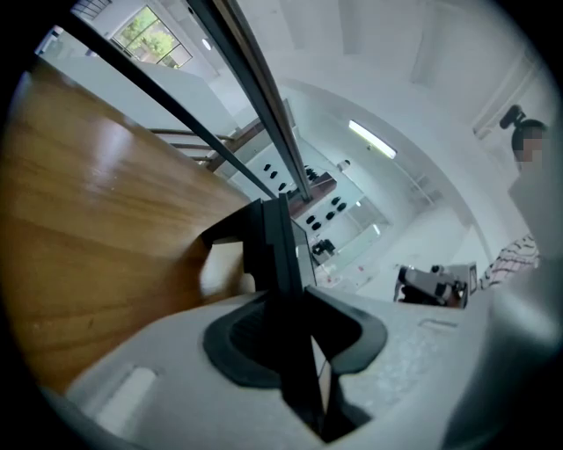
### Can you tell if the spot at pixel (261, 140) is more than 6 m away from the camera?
No.

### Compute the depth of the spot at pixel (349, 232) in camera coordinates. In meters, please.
3.47 m.

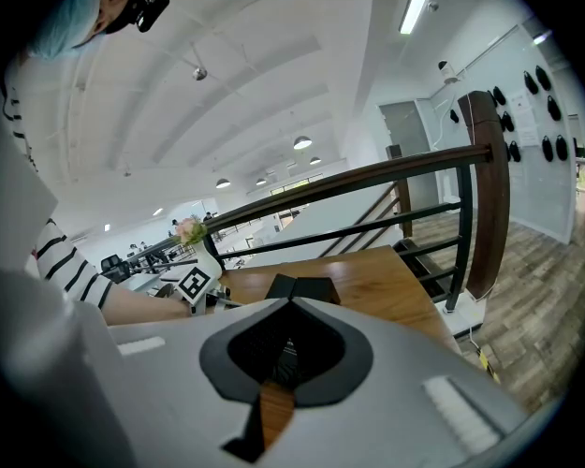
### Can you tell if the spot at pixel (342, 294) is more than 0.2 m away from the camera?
Yes.

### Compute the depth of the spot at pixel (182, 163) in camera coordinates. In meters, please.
4.28 m.

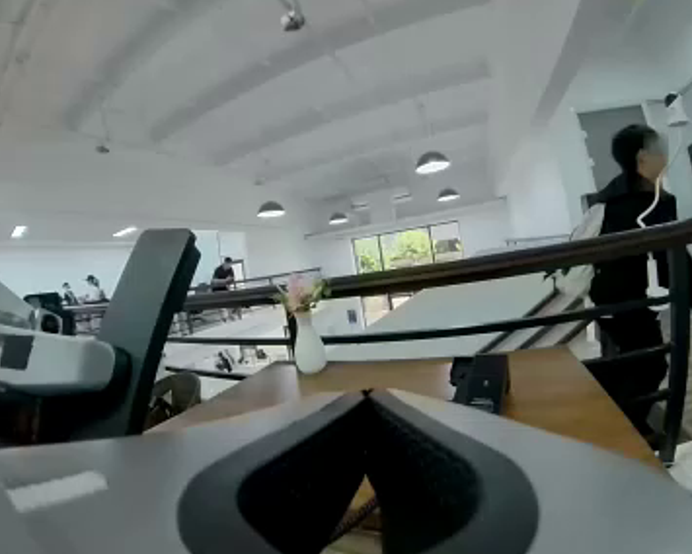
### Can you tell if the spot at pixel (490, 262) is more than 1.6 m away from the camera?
No.

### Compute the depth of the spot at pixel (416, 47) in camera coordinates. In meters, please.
3.35 m.

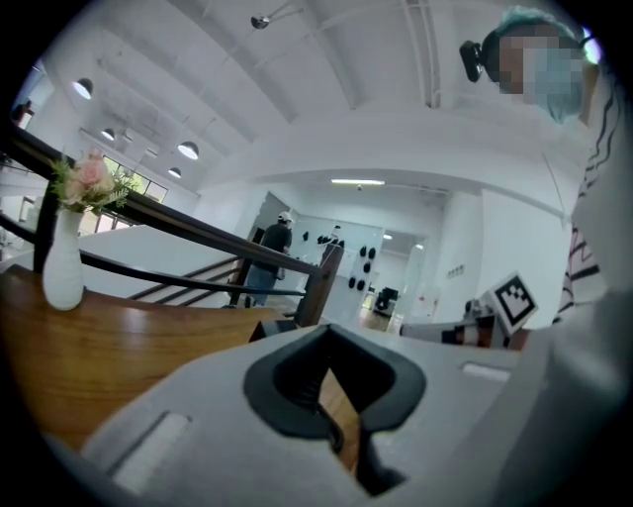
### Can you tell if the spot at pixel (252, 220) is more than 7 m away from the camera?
No.

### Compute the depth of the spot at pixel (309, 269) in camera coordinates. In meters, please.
1.16 m.

